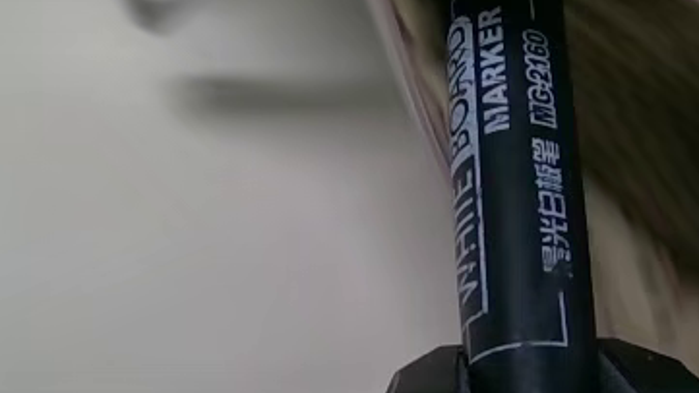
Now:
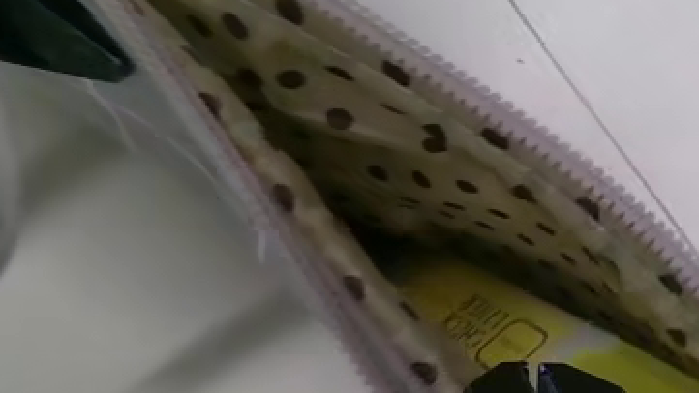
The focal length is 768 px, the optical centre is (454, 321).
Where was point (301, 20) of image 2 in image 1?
moved
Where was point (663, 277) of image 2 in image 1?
moved
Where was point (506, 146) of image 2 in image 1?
moved
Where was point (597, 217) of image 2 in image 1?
moved
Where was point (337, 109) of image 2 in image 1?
moved
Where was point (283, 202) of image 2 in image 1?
moved
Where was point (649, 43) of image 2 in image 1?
out of view
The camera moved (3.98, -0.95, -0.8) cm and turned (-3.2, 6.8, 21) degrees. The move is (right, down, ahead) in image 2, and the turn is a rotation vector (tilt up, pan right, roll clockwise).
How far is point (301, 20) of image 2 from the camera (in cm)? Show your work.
In image 1: it moved, so can't triangulate
Estimated depth ≈ 12.3 cm
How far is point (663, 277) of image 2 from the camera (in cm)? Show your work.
In image 1: it moved, so can't triangulate
Estimated depth ≈ 12.5 cm
